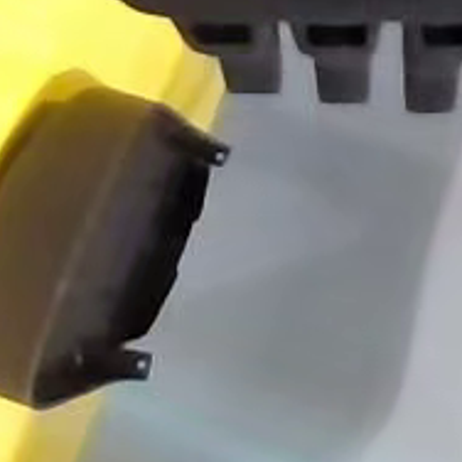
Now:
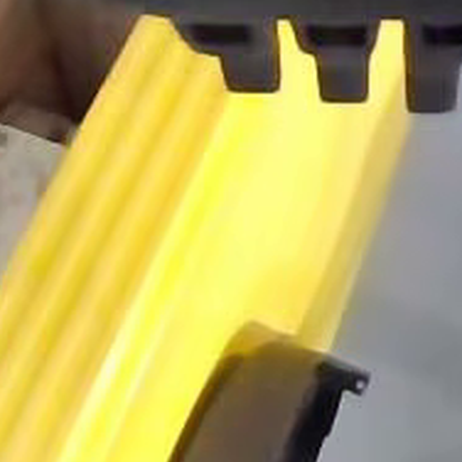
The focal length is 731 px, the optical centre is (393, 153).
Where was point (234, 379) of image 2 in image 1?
[46, 127]
